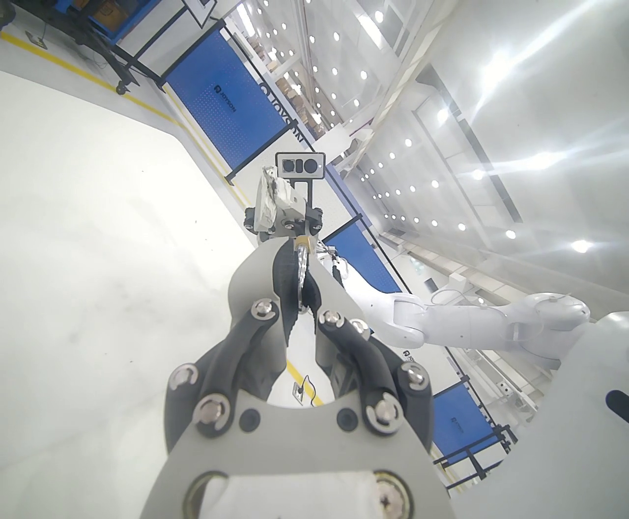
From the lens, the spot at pixel [164, 320] is about 0.30 m away.
From the lens, the spot at pixel [527, 351] is about 0.41 m away.
From the lens, the spot at pixel [549, 144] is about 3.26 m away.
From the lens, the spot at pixel [237, 75] is about 2.77 m away.
